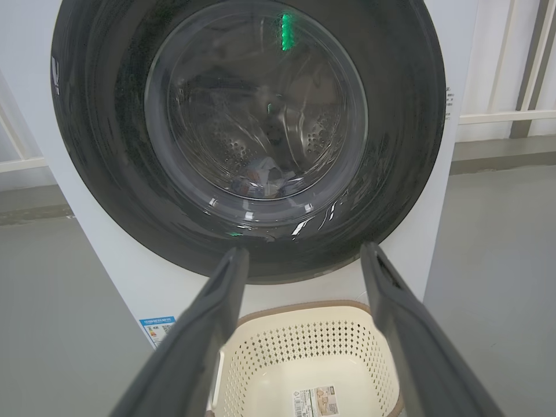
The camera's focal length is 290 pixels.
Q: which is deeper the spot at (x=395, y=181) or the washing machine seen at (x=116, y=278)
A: the washing machine seen at (x=116, y=278)
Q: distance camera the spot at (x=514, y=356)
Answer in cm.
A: roughly 46.5 cm
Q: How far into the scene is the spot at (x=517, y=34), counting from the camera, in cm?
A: roughly 98.1 cm
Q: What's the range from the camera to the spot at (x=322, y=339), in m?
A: roughly 0.530 m
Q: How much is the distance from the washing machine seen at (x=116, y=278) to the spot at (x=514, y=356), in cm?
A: roughly 71.2 cm
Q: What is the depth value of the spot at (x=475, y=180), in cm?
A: roughly 106.7 cm
